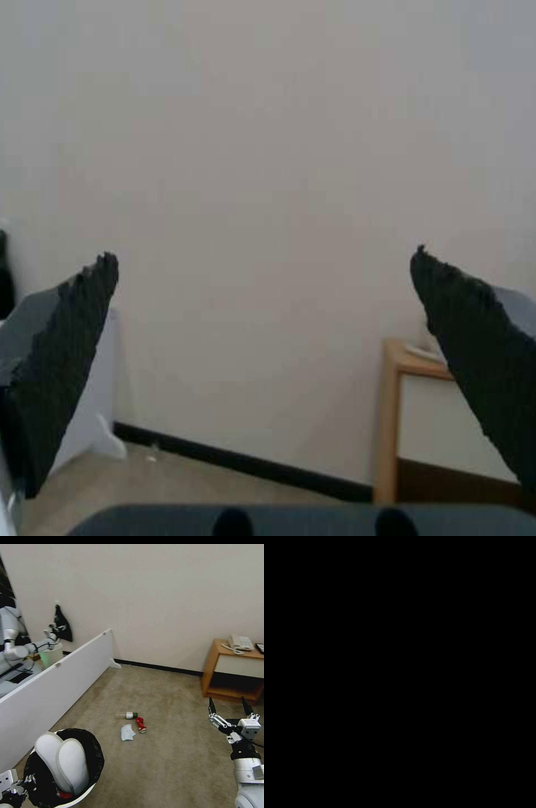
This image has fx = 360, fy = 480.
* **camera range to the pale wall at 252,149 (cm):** 126
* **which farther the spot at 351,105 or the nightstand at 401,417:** spot at 351,105
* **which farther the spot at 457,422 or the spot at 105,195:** spot at 105,195
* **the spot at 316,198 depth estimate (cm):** 122
